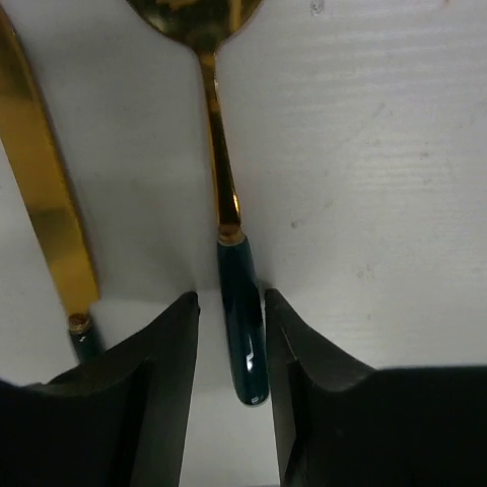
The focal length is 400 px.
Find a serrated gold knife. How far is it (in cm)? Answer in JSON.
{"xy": [1, 61], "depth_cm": 10.3}
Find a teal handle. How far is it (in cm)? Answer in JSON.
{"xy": [239, 293], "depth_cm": 14.0}
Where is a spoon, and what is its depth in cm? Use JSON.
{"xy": [199, 24], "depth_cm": 9.9}
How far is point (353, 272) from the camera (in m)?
0.146
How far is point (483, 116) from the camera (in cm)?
11.7
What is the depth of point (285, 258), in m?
0.141
